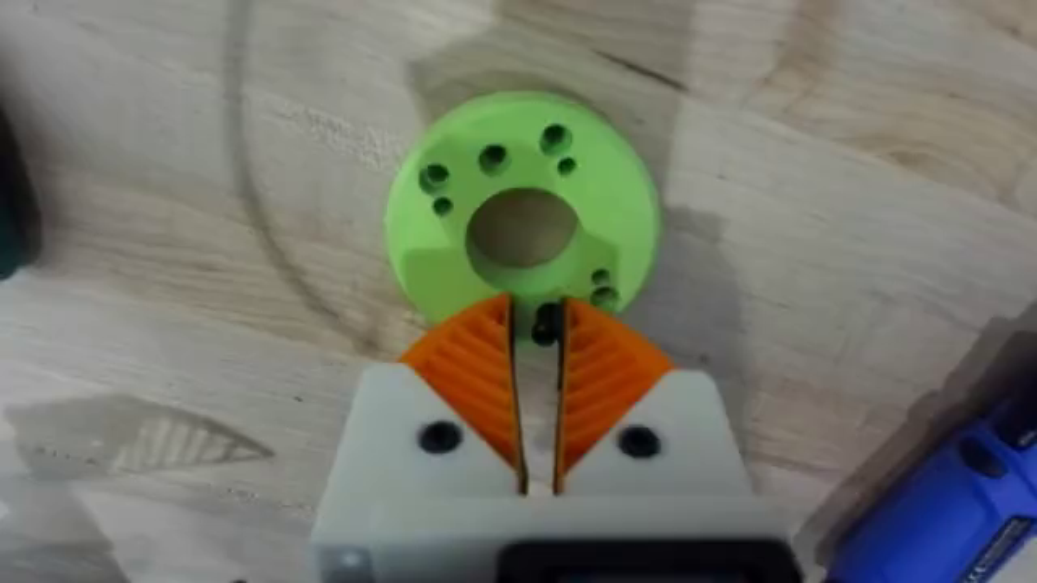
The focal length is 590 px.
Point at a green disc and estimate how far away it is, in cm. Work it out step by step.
Position in the image: (520, 140)
Endpoints: (390, 252), (649, 173)
Apparent span = √((649 − 390)² + (252 − 173)²) = 271 px
Real span ≈ 8.5 cm
Depth = focal length × real span ÷ apparent span = 590 × 8.5 ÷ 271 = 18.5 cm
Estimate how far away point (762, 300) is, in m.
0.23
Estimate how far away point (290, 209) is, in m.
0.20
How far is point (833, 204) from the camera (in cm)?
20.8
